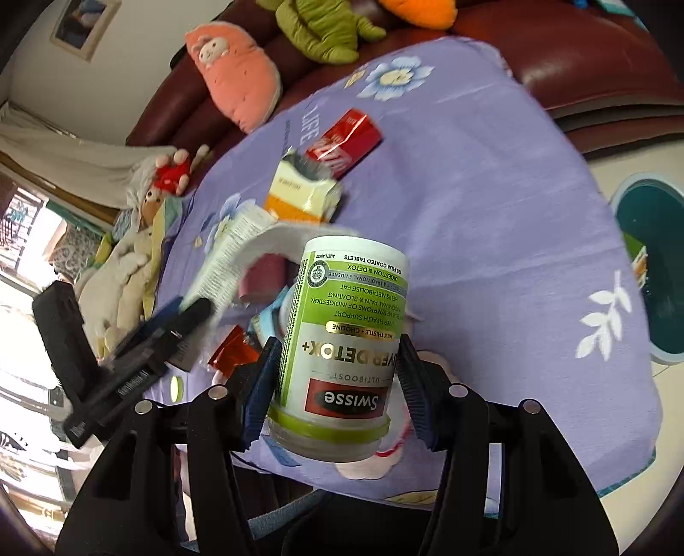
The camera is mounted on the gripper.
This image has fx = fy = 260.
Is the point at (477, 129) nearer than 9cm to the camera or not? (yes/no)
No
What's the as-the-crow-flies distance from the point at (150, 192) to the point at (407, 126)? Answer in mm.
I'd say 956mm.
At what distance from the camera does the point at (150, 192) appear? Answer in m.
0.785m, roughly.
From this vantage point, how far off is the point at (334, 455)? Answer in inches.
The point at (334, 455) sits about 3.3in away.
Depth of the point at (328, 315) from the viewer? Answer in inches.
The point at (328, 315) sits about 3.7in away.
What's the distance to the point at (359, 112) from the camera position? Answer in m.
The point at (359, 112) sits about 0.278m away.
